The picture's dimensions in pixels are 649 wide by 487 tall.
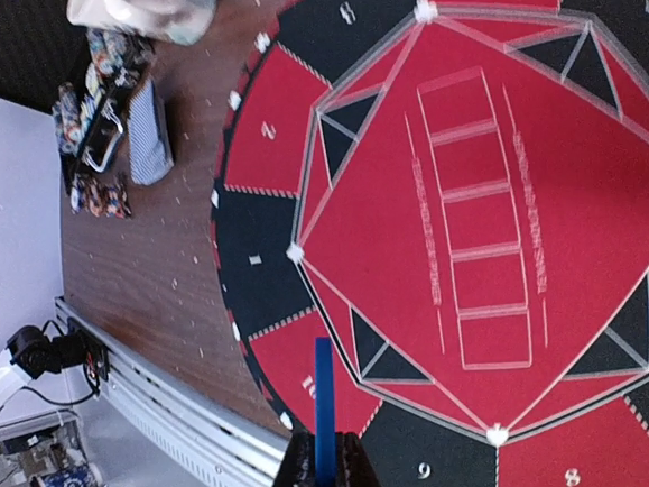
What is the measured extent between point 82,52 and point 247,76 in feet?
1.42

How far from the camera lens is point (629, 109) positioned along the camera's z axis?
0.515ft

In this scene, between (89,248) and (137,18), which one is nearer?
(137,18)

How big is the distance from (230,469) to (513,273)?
36.8 centimetres

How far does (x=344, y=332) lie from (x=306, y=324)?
0.117 feet

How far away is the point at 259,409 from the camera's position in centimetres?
34.2

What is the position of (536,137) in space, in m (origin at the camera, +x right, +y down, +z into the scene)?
(0.123, -0.061, 0.192)

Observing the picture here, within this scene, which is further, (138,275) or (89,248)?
(89,248)

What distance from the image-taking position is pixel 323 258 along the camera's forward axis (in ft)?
0.93

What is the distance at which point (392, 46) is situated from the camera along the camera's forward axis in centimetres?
23.8

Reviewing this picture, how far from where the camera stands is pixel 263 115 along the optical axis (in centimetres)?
30.9

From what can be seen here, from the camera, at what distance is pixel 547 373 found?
195 millimetres

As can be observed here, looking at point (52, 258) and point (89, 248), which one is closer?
point (89, 248)

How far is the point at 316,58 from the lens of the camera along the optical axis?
274mm

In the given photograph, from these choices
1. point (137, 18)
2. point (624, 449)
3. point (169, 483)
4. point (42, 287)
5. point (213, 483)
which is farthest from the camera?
point (42, 287)

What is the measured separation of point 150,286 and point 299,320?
24.1cm

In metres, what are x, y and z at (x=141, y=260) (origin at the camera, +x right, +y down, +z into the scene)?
(-0.233, 0.022, 0.448)

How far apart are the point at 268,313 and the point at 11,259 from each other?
2.307 feet

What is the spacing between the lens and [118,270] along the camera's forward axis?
0.49 metres

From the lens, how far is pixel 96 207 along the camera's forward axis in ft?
1.42

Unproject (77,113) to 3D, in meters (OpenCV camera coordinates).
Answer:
(-0.415, -0.218, 0.523)

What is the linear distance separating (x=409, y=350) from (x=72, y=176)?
1.848 ft

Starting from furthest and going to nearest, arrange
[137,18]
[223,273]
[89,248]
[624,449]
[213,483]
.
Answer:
[89,248], [213,483], [223,273], [137,18], [624,449]
